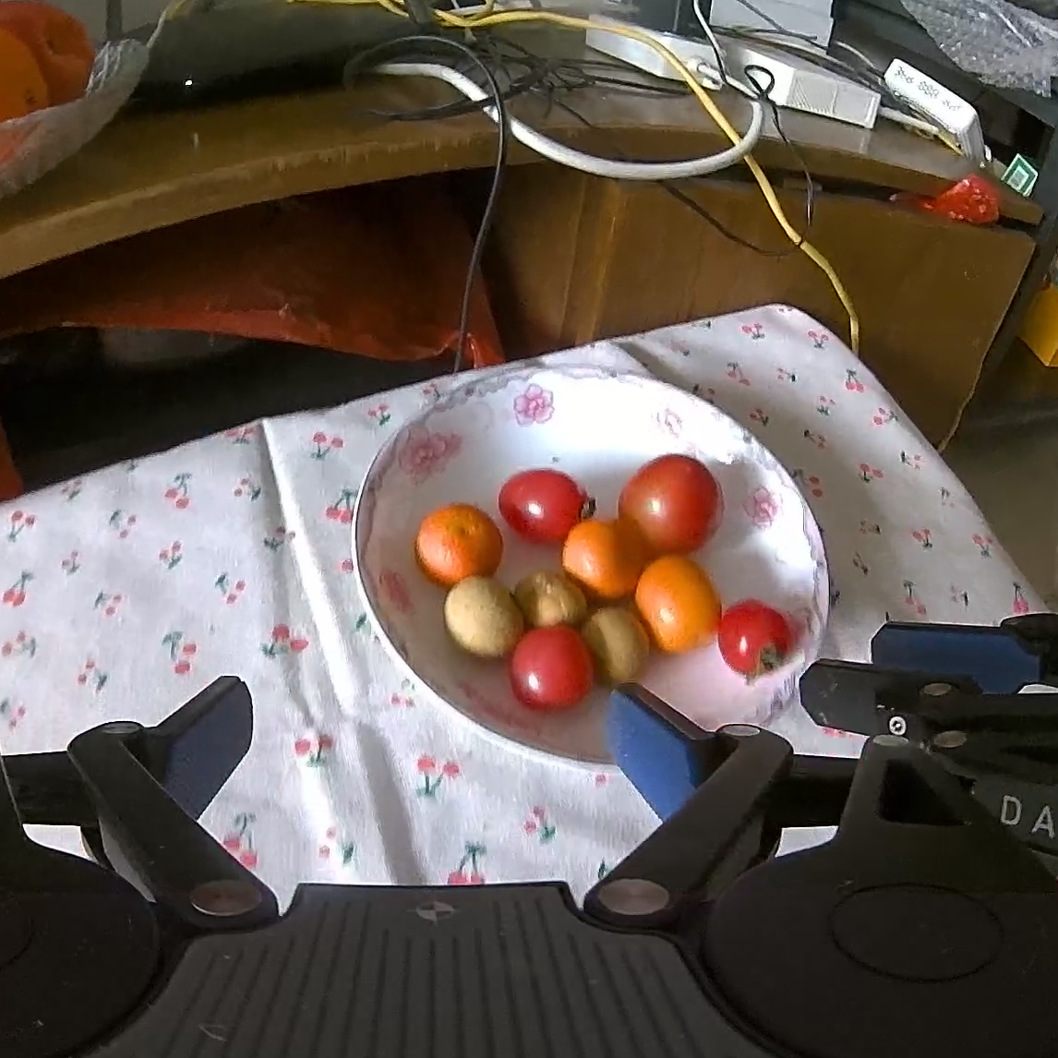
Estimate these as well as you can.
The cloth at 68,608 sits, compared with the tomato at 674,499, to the left in the photo.
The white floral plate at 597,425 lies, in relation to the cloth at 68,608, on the right side of it in the image.
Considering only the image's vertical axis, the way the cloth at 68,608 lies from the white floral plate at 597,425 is down.
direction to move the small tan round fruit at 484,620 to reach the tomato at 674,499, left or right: right
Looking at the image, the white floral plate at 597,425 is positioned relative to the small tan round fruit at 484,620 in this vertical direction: up.
